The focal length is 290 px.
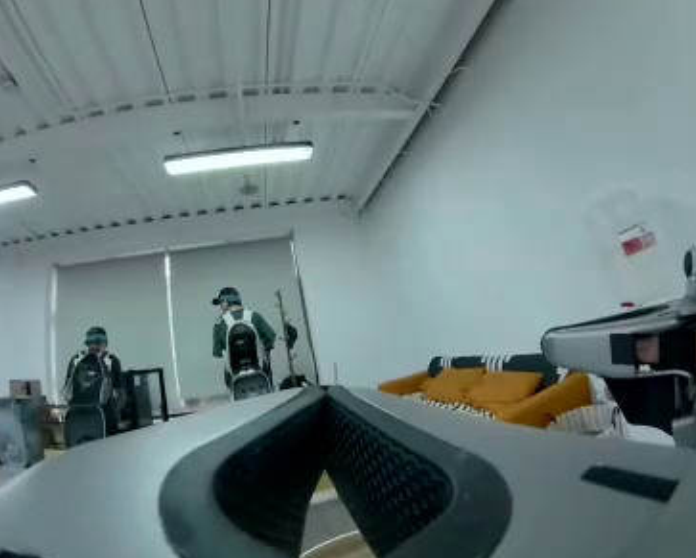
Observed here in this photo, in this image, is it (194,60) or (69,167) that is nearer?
(194,60)

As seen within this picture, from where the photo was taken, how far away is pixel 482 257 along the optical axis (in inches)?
82.99

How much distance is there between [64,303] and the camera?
2828 mm

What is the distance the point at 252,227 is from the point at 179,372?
80.52 inches

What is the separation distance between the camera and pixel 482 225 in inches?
80.49

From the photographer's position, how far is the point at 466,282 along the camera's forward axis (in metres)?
2.33

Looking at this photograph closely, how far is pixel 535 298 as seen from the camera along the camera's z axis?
5.611 feet

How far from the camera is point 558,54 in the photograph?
1121 mm

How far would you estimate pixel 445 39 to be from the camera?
163.0cm

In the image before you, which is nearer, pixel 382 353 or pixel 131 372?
pixel 131 372

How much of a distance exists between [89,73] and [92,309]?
9.687 feet

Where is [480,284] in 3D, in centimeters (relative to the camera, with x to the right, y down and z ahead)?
(101.5, 5.9, 217.4)

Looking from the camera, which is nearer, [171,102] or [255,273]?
[171,102]

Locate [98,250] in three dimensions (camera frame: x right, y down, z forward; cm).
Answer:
(-314.9, -28.0, 295.8)

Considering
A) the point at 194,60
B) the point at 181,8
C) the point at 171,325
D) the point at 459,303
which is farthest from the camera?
the point at 171,325

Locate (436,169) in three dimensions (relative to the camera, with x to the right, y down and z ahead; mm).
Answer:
(788, -944, 2408)

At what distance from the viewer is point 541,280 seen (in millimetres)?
1648

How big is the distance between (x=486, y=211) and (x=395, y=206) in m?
1.33

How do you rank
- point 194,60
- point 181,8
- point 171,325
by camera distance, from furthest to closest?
point 171,325 > point 194,60 > point 181,8

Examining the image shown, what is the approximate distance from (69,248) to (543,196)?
4907 mm

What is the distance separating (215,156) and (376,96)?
1389mm

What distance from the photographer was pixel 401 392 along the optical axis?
267.2 cm

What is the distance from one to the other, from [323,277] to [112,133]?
2.79 meters
